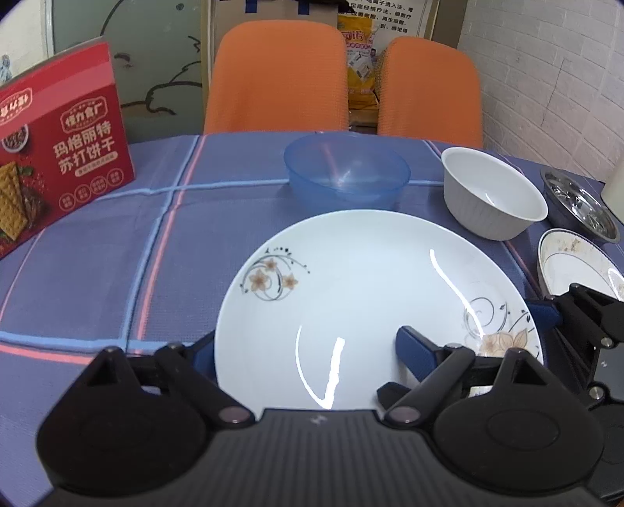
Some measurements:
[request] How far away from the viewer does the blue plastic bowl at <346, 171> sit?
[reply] Approx. 27.2 cm.
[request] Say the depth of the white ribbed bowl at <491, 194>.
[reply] Approx. 26.9 cm.
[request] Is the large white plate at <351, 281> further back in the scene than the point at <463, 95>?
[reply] Nope.
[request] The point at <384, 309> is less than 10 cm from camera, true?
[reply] Nope.
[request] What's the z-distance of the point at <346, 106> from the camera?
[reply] Approx. 66.0 cm.
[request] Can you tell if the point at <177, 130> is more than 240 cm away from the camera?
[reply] Nope.
